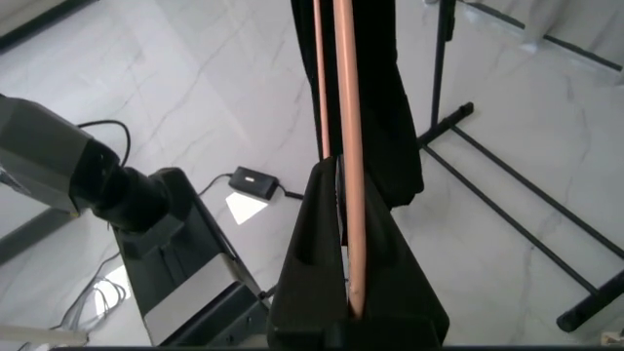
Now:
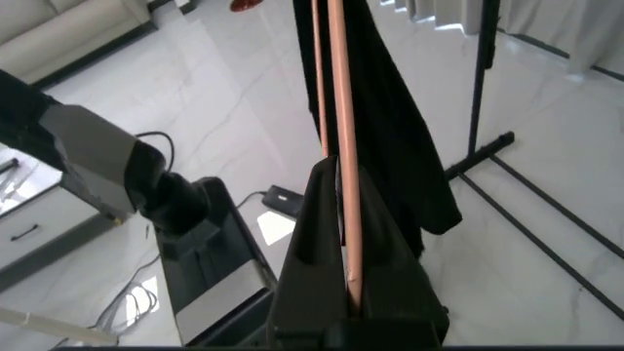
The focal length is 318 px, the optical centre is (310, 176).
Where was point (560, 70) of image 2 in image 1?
[515, 40]
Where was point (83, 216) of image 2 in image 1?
[36, 211]
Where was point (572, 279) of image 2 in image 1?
[526, 239]
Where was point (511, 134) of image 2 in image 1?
[470, 104]
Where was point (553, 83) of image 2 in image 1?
[508, 52]
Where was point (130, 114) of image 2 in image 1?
[77, 96]
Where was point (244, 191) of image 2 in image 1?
[209, 175]
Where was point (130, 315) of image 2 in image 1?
[98, 310]
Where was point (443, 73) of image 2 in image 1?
[404, 44]
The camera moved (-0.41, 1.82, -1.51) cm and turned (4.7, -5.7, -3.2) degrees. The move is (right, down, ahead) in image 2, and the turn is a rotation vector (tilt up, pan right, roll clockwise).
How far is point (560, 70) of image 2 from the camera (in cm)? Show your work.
Match in image 1: (515, 40)
Lens distortion: small
With the camera's turn undone = (515, 40) rotated by (-4.7, 5.7, 3.2) degrees = (563, 74)
Disparity in y = 74 - 70 = 4 px, too small to triangulate
Depth by eye ≈ 136.9 cm
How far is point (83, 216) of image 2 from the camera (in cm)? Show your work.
Match in image 1: (36, 211)
Lens distortion: small
With the camera's turn undone = (36, 211) rotated by (-4.7, 5.7, 3.2) degrees = (83, 220)
Disparity in y = 220 - 216 = 4 px, too small to triangulate
Depth by eye ≈ 149.3 cm
